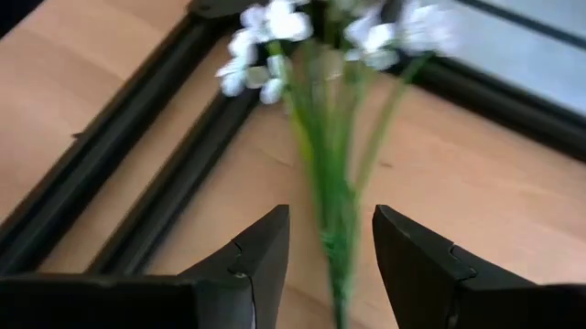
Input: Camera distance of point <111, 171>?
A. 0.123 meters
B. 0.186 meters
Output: B.
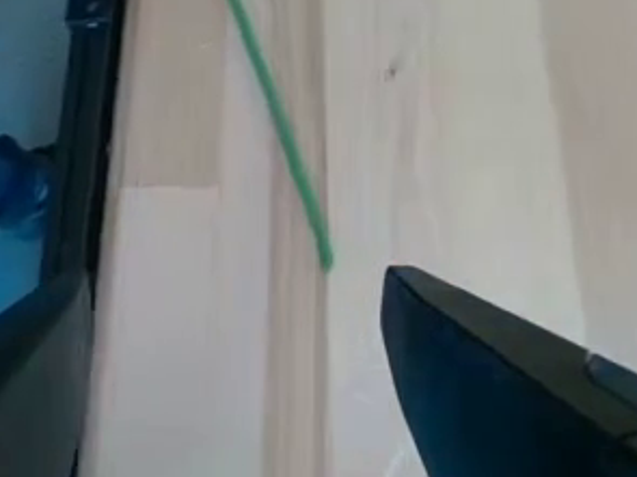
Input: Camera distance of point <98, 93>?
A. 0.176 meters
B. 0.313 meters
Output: B.
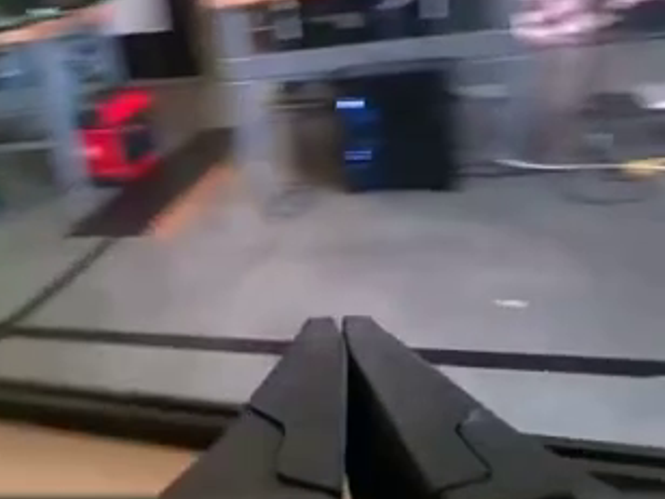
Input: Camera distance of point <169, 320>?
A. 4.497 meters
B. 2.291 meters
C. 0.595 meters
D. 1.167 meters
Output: B.
